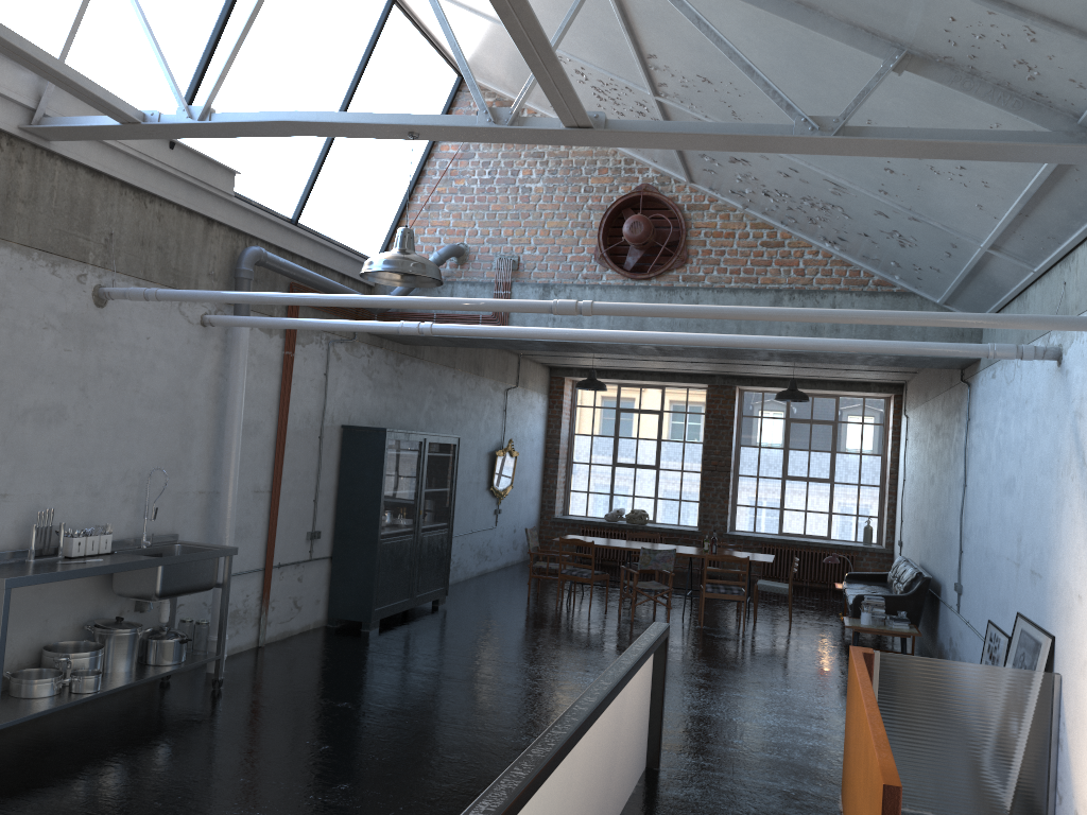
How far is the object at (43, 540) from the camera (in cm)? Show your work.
Edge pixels: (36, 524), (36, 559)
Real size ≈ 24.3 cm
Size in the image = 559 − 524 = 35 px
Focal length ≈ 940 px
Depth = focal length × real size / size in the image = 940 × 24.3 / 35 = 652.6 cm
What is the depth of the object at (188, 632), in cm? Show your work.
Edge pixels: (190, 618), (188, 651)
Real size ≈ 27.4 cm
Size in the image = √((190 − 188)² + (651 − 618)²) = 33 px
Depth = focal length × real size / size in the image = 940 × 27.4 / 33 = 780.5 cm
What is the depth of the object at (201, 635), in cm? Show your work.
Edge pixels: (202, 619), (199, 654)
Real size ≈ 28.7 cm
Size in the image = √((202 − 199)² + (654 − 619)²) = 35 px
Depth = focal length × real size / size in the image = 940 × 28.7 / 35 = 770.8 cm
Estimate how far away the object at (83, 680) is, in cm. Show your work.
Edge pixels: (70, 681), (101, 681)
Real size ≈ 21.5 cm
Size in the image = 101 − 70 = 31 px
Depth = focal length × real size / size in the image = 940 × 21.5 / 31 = 651.9 cm
